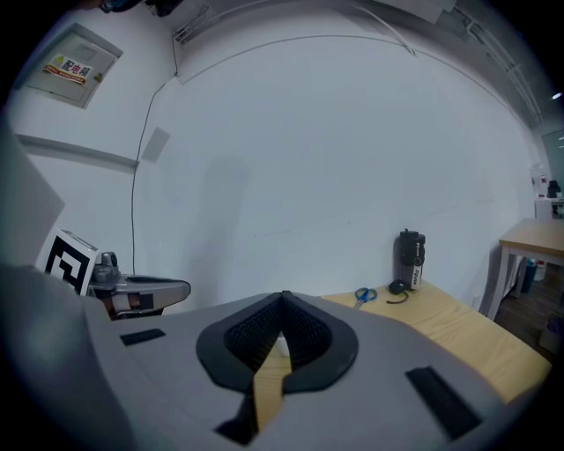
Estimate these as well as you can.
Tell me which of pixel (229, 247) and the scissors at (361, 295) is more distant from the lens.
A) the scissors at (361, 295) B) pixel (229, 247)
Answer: B) pixel (229, 247)
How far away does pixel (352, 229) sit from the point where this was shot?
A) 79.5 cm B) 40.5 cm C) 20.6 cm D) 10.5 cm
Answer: B) 40.5 cm
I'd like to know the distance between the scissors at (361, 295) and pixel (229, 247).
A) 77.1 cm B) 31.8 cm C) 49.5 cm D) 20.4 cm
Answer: C) 49.5 cm
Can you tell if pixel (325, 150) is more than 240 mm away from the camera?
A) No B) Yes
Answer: B) Yes
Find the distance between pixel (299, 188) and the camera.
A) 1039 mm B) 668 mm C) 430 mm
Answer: C) 430 mm
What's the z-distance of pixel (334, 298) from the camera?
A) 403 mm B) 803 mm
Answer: A) 403 mm
